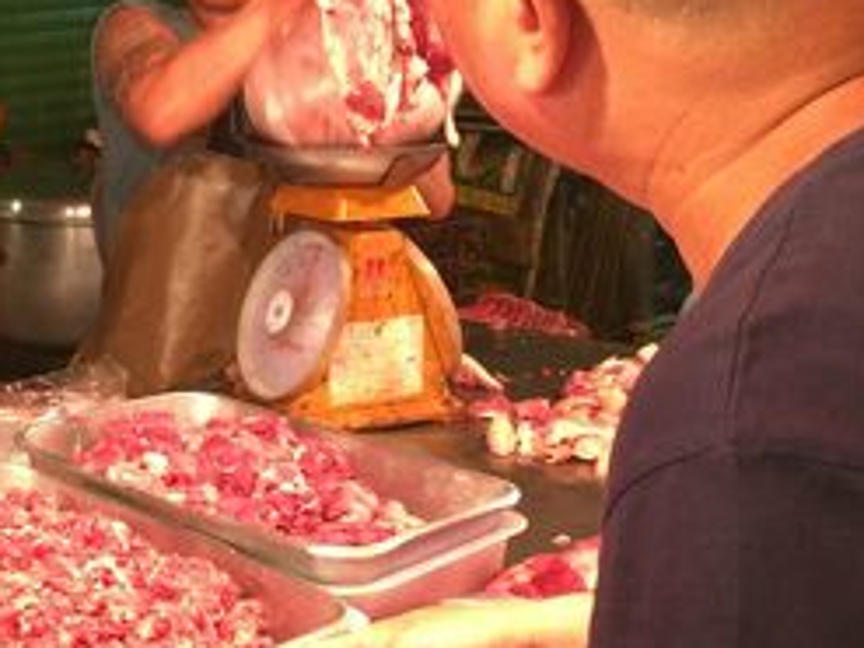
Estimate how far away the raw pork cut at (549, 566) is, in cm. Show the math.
Edges: (481, 591), (597, 573)
Physical size: about 19.3 cm
Size in pixels = sqrt((597 - 481)^2 + (591 - 573)^2) = 117 px
Focal length: about 1710 px
Distance from the camera = focal length * physical size / size in pixels = 1710 * 19.3 / 117 = 282.1 cm
